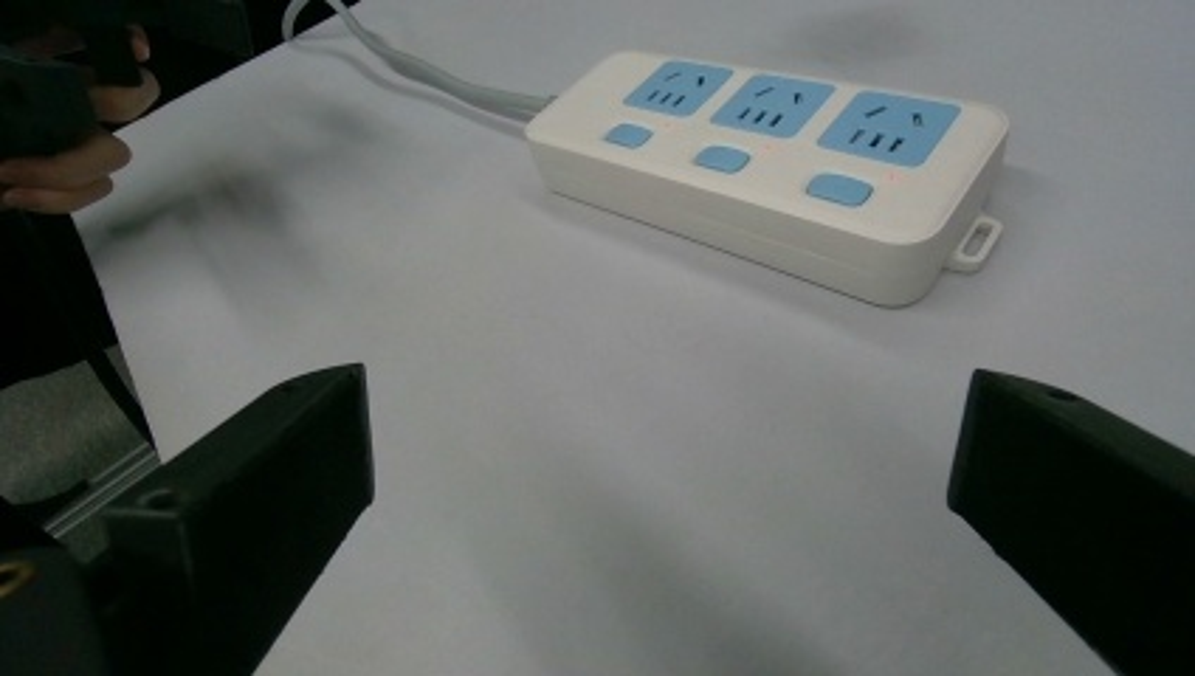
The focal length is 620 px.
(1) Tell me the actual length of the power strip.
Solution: 0.164 m.
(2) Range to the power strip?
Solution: 0.203 m.
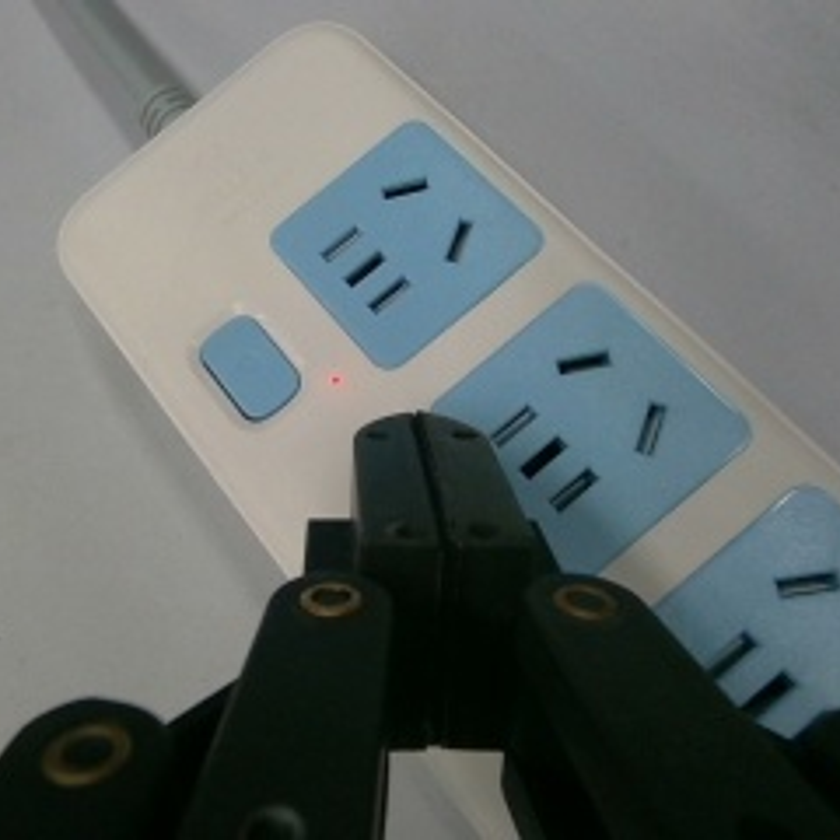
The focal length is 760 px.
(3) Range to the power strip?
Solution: 0.137 m.
